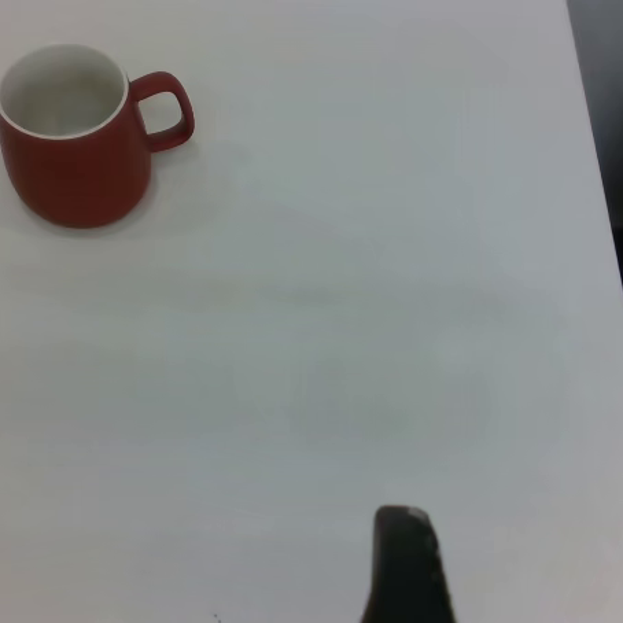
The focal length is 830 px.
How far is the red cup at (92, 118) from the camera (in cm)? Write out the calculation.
Physical size ≈ 11.0 cm
Opposite edges: (58, 224), (112, 60)
Size in the image = √((112 − 58)² + (224 − 60)²) = 173 px
Depth = focal length × physical size / size in the image = 830 × 11.0 / 173 = 52.8 cm
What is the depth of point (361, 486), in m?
0.472
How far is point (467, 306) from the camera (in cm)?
52.7
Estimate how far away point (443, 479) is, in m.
0.474
